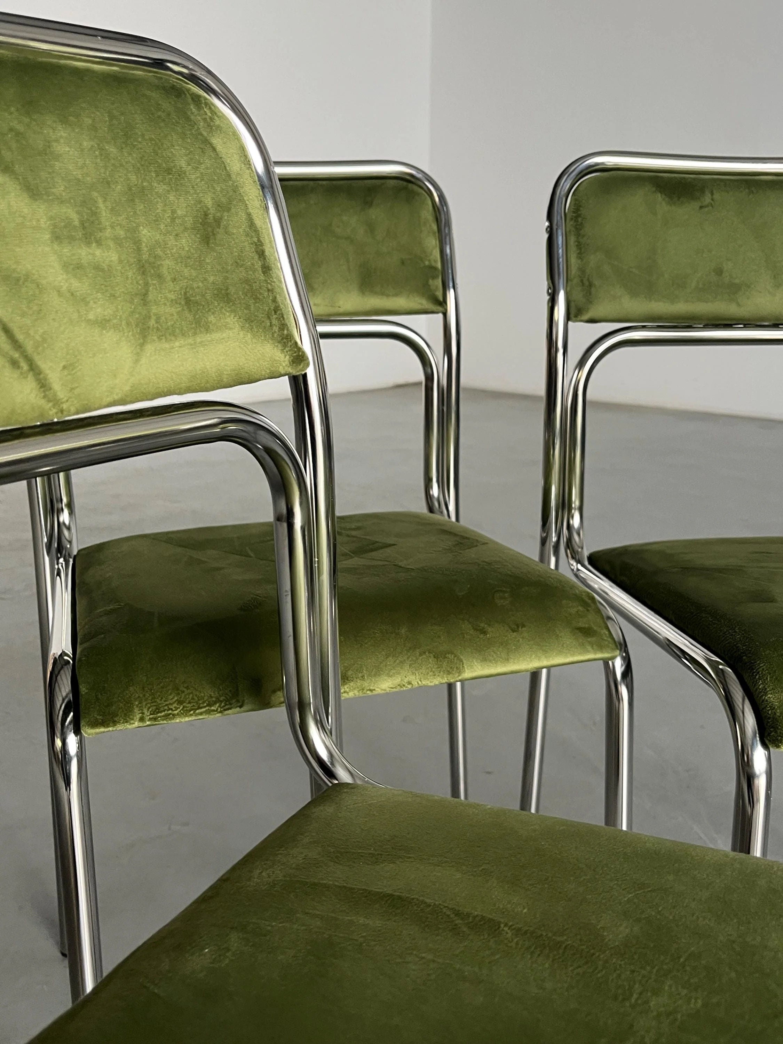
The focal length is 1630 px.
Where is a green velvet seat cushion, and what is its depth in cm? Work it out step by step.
Pixel: (385, 608)
Endpoints: (80, 633), (590, 599)
Size in the image = √((590 − 80)² + (633 − 599)²) = 511 px
Actual size ≈ 39.8 cm
Distance from the camera = focal length × actual size / size in the image = 1630 × 39.8 / 511 = 127.0 cm
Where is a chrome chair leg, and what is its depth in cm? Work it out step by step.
Pixel: (66, 732)
Endpoints: (49, 477), (82, 991)
Size in the image = √((82 − 49)² + (991 − 477)²) = 515 px
Actual size ≈ 38.6 cm
Distance from the camera = focal length × actual size / size in the image = 1630 × 38.6 / 515 = 122.2 cm
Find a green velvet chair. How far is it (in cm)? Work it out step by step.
Pixel: (384, 285)
Endpoints: (353, 165), (463, 797)
Size in the image = √((463 − 353)² + (797 − 165)²) = 642 px
Actual size ≈ 65.1 cm
Distance from the camera = focal length × actual size / size in the image = 1630 × 65.1 / 642 = 165.3 cm
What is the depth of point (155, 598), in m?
1.267
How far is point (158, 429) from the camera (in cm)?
103.9
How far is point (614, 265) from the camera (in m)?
1.549
